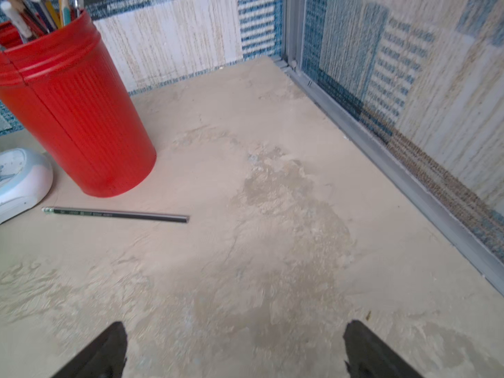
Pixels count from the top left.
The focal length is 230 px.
What is the separation between the fingertips and the clock at (5,183)?

about 336 millimeters

